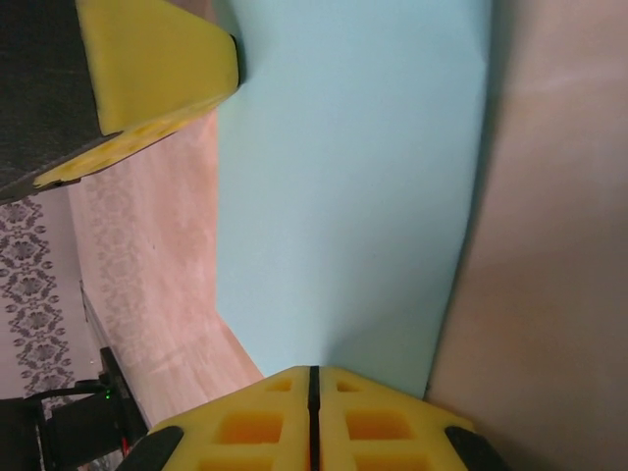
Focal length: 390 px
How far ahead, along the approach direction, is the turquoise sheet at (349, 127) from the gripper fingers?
around 13 millimeters

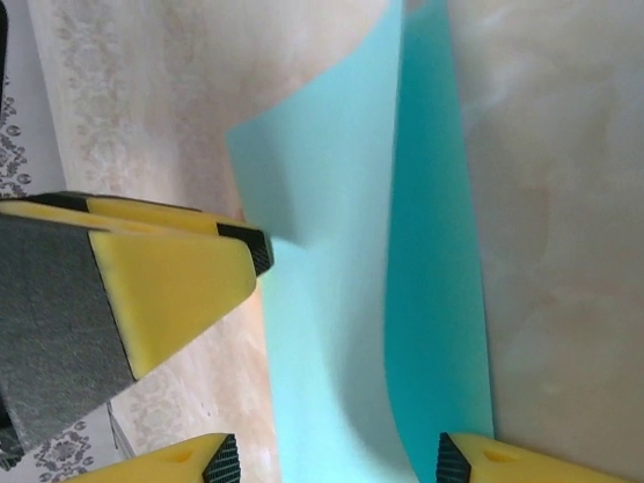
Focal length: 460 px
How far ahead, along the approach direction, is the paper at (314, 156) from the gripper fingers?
around 57 millimeters

